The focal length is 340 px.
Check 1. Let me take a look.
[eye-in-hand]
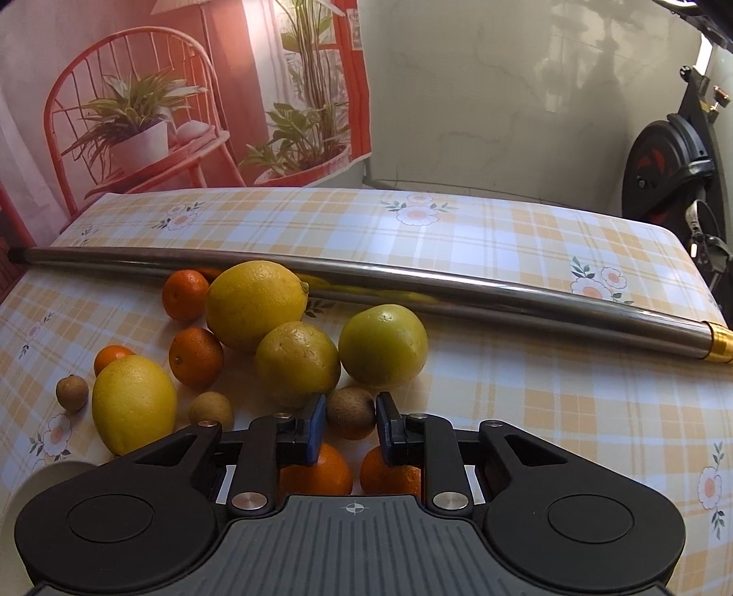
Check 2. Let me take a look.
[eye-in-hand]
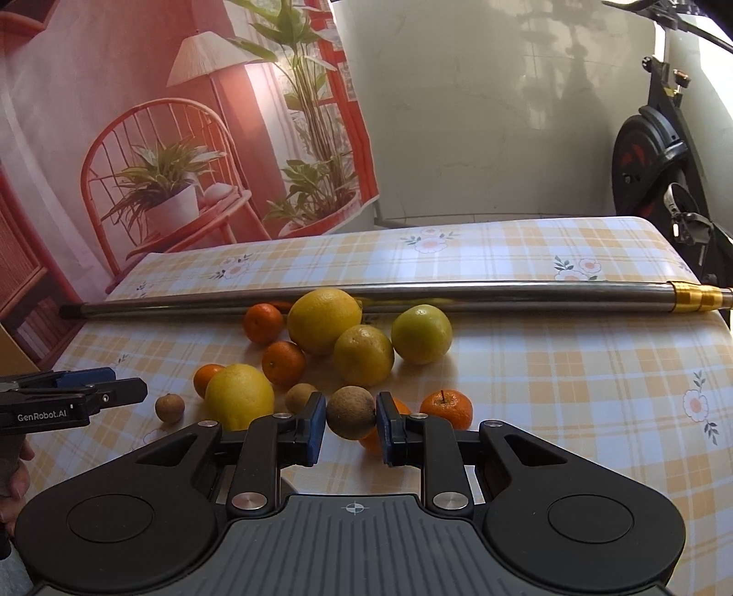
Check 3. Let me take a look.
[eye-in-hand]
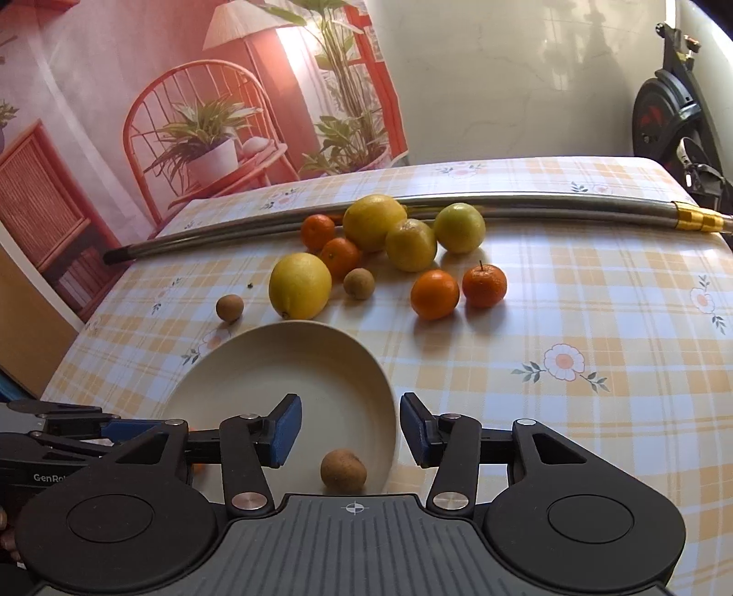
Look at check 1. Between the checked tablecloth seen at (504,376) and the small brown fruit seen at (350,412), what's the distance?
0.105 m

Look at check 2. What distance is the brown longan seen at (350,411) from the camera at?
0.129 m

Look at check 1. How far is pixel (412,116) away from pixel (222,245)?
1.059 m

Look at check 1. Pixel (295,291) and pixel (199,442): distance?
0.132 m

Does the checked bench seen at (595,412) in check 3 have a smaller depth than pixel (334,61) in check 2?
yes

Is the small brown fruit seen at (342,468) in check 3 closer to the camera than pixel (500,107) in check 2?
yes

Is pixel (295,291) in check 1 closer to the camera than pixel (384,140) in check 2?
yes

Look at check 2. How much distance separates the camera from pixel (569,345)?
0.240 m

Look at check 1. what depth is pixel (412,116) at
1.058 m

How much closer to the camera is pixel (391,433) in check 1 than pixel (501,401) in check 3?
0.107 m

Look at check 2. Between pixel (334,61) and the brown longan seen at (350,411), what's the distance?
1.134 m

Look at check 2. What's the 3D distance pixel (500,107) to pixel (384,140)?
0.476 m

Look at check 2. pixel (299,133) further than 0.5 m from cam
yes

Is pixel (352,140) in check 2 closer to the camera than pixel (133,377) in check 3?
no

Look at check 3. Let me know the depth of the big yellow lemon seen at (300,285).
0.276 m

